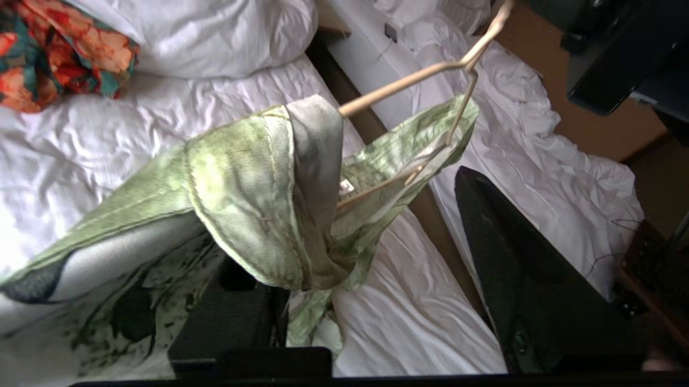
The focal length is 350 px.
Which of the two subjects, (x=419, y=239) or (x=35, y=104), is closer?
(x=35, y=104)

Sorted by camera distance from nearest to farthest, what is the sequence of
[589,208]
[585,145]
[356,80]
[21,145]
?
[21,145] < [589,208] < [356,80] < [585,145]

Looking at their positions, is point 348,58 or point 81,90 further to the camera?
point 348,58

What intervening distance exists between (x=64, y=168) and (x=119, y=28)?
314 mm

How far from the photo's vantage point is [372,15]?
178.6 cm

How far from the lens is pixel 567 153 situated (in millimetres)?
1615

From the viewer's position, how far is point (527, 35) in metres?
2.29

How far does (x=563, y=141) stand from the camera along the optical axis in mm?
1622

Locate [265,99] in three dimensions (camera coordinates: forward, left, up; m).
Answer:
(0.921, 0.214, 0.264)

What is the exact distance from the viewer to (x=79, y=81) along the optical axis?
2.058 ft

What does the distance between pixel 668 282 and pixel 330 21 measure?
1.67m

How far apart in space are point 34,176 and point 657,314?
1.41 metres

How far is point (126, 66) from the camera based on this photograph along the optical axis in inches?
25.89

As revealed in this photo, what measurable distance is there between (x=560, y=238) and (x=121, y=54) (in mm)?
1401

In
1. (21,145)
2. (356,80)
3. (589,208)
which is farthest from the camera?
(356,80)

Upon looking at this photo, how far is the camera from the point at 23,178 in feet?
1.70

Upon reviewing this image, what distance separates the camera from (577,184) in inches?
60.25

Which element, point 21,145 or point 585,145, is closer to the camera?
point 21,145

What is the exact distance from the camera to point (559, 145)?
1.61 m

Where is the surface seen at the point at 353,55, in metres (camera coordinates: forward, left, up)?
(1.751, -0.042, 0.723)

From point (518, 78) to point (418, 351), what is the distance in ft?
4.75

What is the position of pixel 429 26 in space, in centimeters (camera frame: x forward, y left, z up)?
(164.2, -40.1, 82.0)

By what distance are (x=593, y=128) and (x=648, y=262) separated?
1.37 metres
